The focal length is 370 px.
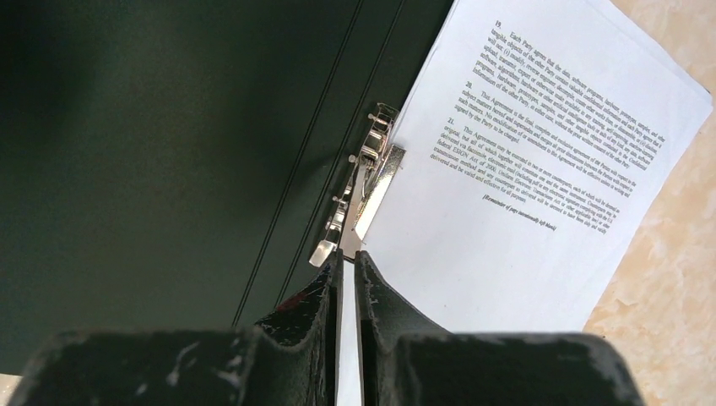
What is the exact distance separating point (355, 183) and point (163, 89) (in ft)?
0.332

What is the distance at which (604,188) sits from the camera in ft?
0.837

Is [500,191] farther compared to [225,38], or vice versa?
[500,191]

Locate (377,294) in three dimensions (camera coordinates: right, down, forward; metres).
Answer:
(0.005, 0.024, 0.096)

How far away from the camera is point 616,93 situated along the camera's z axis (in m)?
0.232

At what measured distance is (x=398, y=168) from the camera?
0.672 ft

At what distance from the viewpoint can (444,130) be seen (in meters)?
0.206

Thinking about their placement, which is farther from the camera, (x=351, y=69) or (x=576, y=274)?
(x=576, y=274)

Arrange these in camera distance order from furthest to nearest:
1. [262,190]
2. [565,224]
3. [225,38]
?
[565,224] → [262,190] → [225,38]

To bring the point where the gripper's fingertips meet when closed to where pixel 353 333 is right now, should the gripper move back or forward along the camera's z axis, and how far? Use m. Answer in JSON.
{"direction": "back", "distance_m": 0.079}

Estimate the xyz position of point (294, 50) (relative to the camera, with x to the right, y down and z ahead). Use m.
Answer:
(-0.031, -0.074, 0.175)

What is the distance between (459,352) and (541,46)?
0.226 meters

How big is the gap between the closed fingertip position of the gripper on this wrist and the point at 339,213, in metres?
0.059

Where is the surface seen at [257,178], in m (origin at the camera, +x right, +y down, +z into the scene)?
(-0.052, -0.014, 0.189)

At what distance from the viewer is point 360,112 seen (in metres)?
0.192

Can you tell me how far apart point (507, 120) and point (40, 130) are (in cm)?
23.6

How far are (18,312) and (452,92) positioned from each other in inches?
9.87

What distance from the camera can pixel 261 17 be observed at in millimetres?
167

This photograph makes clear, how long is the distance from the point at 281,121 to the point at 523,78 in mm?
141

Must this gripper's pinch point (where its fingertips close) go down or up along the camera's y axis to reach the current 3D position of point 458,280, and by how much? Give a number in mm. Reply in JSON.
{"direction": "down", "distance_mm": 29}

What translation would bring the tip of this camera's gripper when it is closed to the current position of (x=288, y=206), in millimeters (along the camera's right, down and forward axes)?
(-34, -20, 50)

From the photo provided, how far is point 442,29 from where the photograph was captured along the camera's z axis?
0.189 metres

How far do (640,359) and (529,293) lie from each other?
172 millimetres

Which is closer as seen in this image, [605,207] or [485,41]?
[485,41]

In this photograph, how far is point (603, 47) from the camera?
21.9cm

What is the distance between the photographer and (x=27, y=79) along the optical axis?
0.152 meters

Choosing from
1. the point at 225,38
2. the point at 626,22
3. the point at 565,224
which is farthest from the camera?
the point at 565,224
